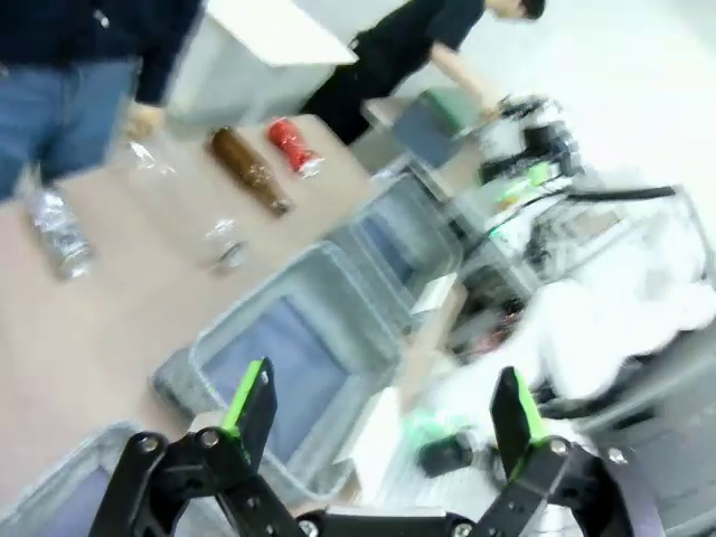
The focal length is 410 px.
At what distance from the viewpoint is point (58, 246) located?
0.394m

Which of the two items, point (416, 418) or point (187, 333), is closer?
point (187, 333)

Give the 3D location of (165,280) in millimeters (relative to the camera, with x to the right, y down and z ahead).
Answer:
(-262, 4, 535)

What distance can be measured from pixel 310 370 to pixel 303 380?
0.064 feet

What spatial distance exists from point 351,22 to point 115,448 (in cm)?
269.3

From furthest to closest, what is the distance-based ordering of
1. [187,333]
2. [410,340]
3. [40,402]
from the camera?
1. [410,340]
2. [187,333]
3. [40,402]

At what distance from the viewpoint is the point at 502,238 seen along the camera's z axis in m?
1.466

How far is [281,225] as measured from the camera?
2.358 ft

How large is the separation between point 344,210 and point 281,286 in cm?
33.9

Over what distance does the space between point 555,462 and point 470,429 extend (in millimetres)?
822

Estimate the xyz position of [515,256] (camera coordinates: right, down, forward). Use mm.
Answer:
(644, -81, 1496)

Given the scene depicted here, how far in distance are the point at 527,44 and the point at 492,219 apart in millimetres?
1488

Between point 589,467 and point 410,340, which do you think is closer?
point 589,467

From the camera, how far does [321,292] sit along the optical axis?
1.922 feet

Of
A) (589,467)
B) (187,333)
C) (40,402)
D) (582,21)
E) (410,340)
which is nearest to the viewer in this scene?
(589,467)

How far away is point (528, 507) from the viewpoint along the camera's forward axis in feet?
0.238

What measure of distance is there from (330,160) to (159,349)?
2.132 feet

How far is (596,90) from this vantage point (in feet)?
6.739

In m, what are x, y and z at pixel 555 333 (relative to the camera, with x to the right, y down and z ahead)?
(0.380, 0.104, 0.682)

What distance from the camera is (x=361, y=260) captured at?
60.3cm

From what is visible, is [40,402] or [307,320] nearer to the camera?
[40,402]

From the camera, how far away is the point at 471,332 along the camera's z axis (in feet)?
5.677

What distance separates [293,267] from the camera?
57.5 cm
